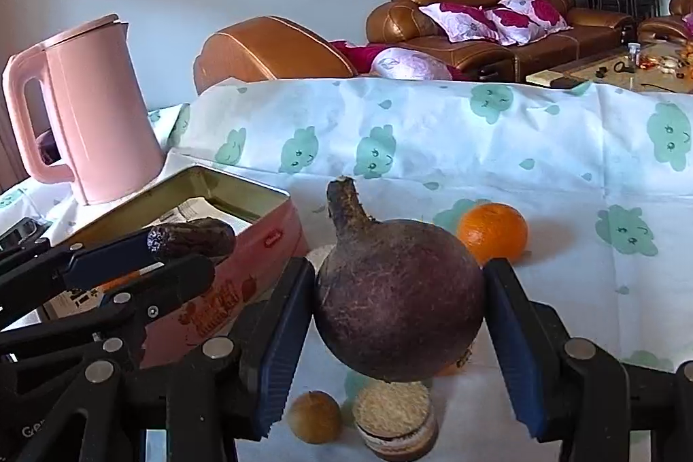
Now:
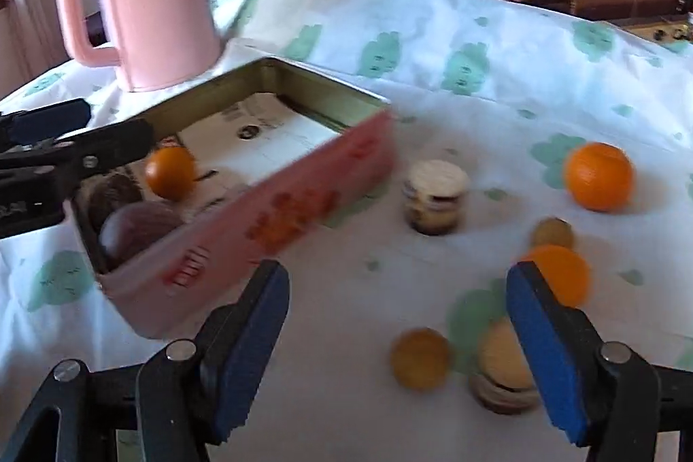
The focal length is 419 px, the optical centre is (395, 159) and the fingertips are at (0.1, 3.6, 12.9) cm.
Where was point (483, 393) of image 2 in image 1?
[368, 443]
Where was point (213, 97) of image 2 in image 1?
[148, 206]
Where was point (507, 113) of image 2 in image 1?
[412, 187]
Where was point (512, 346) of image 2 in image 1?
[381, 400]
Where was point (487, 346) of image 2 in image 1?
[362, 403]
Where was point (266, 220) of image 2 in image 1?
[193, 308]
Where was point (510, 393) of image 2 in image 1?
[386, 442]
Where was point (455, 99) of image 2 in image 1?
[364, 183]
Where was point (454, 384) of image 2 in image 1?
[347, 436]
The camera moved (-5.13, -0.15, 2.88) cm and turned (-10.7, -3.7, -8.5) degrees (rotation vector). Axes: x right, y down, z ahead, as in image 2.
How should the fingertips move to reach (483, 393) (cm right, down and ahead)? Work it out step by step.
Match in image 1: (368, 443)
Lens distortion: too large to triangulate
Depth by eye ≈ 14.3 cm
Right of the camera ≈ 3.4 cm
Down from the camera ≈ 9.2 cm
From the fingertips = (right, down, depth) - fingertips = (3.4, 9.2, 14.3) - (0.1, 3.6, 12.9) = (3.3, 5.6, 1.4) cm
Between the fingers? no
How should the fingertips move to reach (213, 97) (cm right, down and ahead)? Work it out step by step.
Match in image 1: (148, 206)
Lens distortion: too large to triangulate
Depth by eye ≈ 31.2 cm
Right of the camera ≈ -14.7 cm
Down from the camera ≈ -5.0 cm
From the fingertips = (right, down, depth) - fingertips = (-14.7, -5.0, 31.2) - (0.1, 3.6, 12.9) = (-14.8, -8.6, 18.3) cm
Between the fingers? no
